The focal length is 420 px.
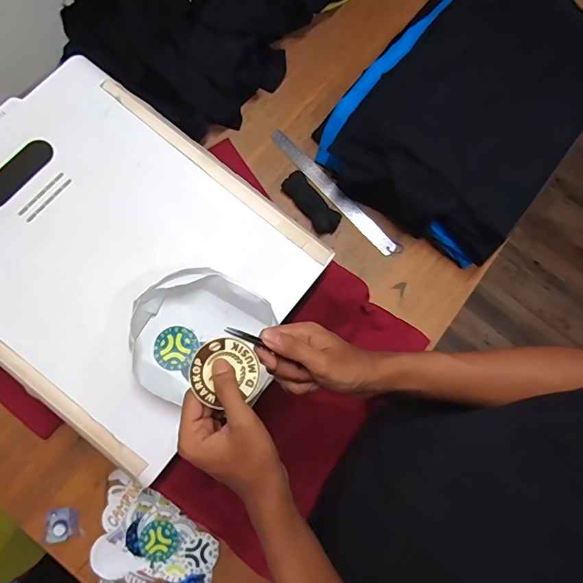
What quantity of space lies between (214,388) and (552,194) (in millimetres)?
1795

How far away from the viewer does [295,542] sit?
0.362 metres

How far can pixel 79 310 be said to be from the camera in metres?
0.552

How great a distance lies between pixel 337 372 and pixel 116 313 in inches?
12.52

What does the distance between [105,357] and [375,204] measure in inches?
20.68

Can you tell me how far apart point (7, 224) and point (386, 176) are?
0.574m

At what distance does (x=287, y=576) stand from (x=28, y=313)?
446 millimetres

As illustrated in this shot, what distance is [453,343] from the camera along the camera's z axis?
155.7 cm

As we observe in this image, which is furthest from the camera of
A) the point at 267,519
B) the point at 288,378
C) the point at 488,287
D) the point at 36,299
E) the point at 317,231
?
the point at 488,287

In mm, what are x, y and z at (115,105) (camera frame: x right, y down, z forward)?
(-260, -274, 617)

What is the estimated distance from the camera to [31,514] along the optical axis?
627mm

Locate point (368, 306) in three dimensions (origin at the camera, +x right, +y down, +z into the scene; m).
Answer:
(0.134, 0.026, 0.725)

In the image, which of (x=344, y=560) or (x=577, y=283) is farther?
(x=577, y=283)

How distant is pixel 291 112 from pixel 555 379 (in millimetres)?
666

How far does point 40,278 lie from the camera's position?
558 millimetres

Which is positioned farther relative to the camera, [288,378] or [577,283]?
[577,283]

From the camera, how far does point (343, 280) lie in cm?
69.4

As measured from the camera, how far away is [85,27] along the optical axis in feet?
2.557

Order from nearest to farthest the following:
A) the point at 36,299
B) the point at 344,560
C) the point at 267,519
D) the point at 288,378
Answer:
the point at 267,519, the point at 288,378, the point at 36,299, the point at 344,560

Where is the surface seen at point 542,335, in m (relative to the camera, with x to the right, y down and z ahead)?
(0.952, 0.165, 1.583)

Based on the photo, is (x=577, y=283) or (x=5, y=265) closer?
(x=5, y=265)

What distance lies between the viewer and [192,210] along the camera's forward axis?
1.927 feet

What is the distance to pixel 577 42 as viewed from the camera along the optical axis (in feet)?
2.672
